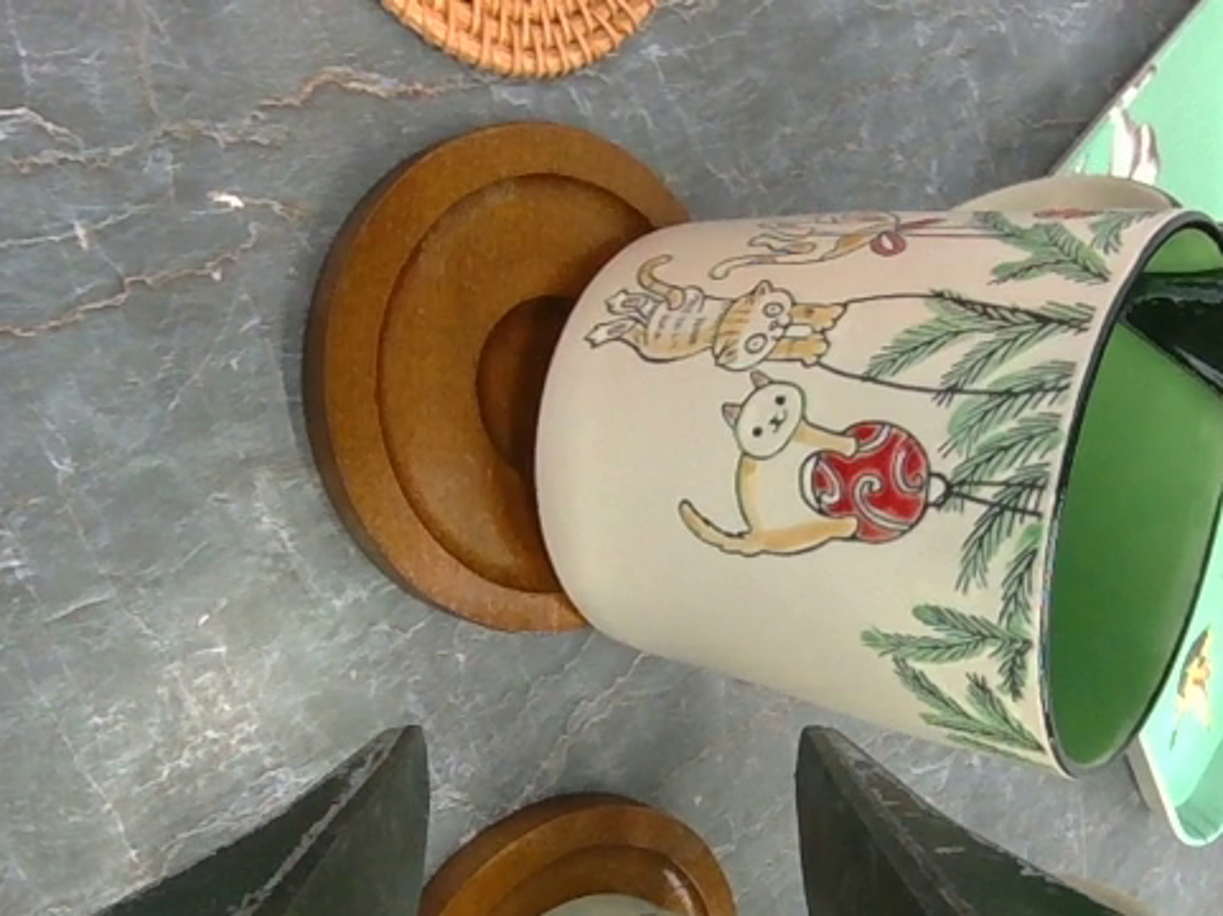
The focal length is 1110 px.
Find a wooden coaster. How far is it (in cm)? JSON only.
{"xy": [476, 242], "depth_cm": 22.6}
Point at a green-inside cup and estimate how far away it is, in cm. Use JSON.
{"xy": [1158, 426], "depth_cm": 22.8}
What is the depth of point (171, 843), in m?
0.215
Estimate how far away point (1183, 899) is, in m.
0.518
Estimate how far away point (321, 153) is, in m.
0.213
